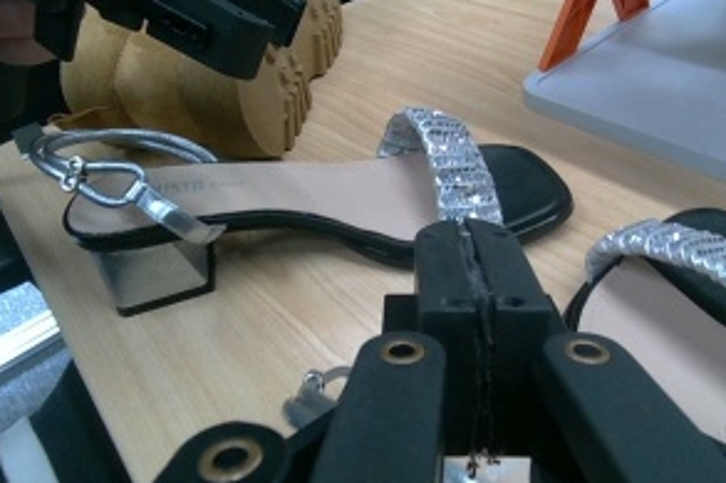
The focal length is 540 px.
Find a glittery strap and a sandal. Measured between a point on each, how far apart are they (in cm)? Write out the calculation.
Glittery strap: pixel (672, 243), depth ≈ 20.0 cm
Sandal: pixel (367, 201), depth ≈ 28.3 cm
Gap across the image ≈ 12.2 cm
Depth gap = 28.3 − 20.0 = 8.3 cm
Distance = √(gap across the image² + depth gap²) = √(12.2² + 8.3²) = 14.8 cm
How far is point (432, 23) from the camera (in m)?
0.503
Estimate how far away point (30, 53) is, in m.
0.231
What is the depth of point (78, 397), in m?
0.309
